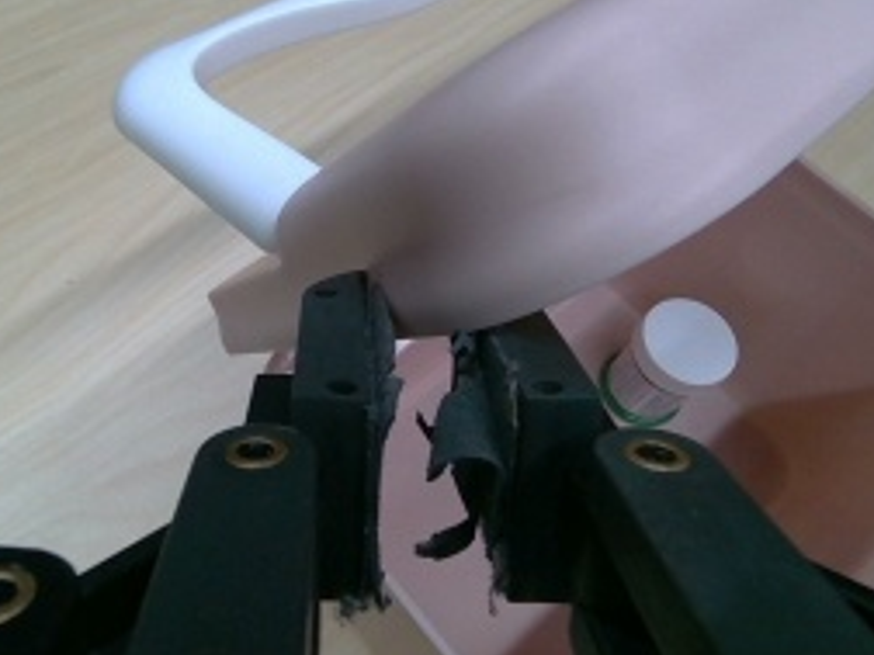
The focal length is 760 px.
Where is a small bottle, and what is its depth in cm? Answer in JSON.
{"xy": [678, 358], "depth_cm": 30.9}
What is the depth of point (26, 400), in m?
0.34
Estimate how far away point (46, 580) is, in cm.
6.0
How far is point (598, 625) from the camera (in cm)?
7.6
